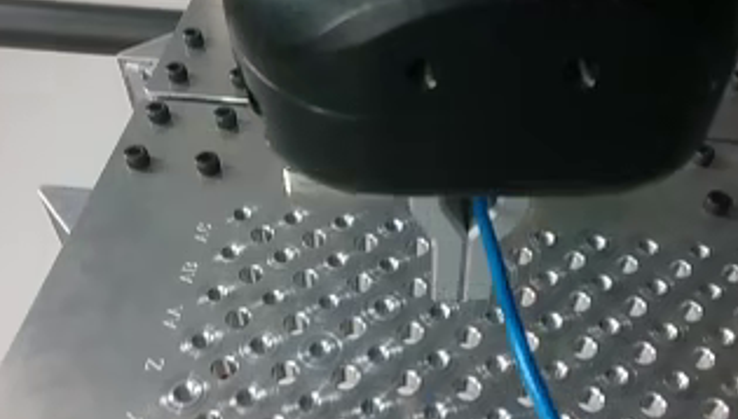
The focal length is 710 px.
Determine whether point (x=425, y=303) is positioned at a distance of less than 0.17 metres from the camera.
no
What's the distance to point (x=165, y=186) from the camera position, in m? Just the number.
0.297
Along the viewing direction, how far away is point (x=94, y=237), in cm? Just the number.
27.7
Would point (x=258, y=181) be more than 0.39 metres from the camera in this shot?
no
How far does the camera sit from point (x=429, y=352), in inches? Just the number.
9.4
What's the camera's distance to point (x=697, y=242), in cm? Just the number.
27.4
